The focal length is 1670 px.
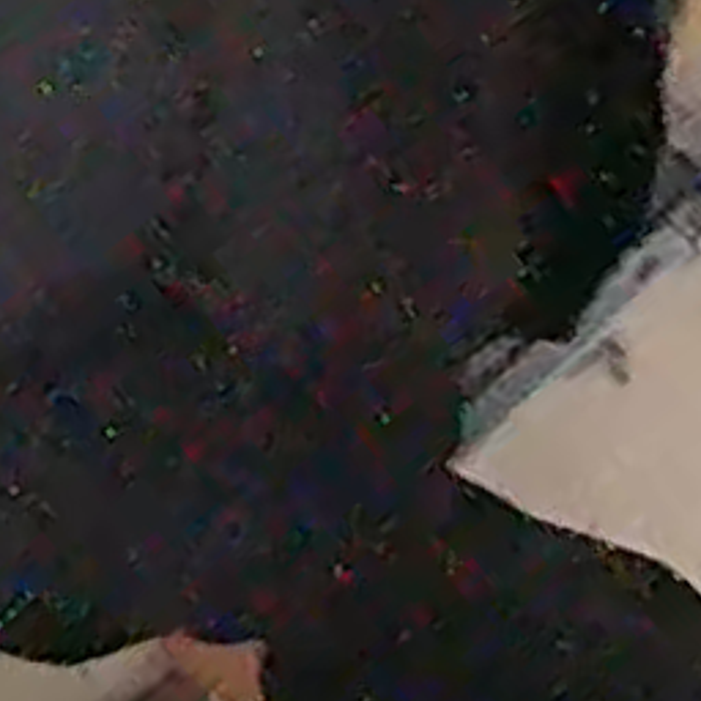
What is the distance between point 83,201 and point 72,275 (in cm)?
2.3

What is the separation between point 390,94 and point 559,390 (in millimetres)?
709

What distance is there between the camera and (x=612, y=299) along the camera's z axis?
119.5cm

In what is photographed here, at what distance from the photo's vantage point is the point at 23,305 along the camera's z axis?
49.5 centimetres

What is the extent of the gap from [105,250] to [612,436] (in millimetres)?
730

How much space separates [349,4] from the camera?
482mm

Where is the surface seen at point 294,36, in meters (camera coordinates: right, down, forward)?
(-0.017, -0.092, 0.486)

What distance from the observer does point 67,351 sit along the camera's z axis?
502 millimetres

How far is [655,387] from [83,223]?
0.760 meters

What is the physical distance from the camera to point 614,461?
1174mm

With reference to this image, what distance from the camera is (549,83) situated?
489mm

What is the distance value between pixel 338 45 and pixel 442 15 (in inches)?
1.26

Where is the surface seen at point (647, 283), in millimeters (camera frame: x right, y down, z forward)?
(213, -48, 1203)

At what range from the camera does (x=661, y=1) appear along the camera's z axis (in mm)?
463

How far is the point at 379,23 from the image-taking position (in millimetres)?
483

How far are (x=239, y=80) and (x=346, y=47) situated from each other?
3.3 cm

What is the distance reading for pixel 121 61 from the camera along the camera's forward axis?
484mm

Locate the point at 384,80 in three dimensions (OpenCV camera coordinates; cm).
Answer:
(1.0, -8.0, 49.2)
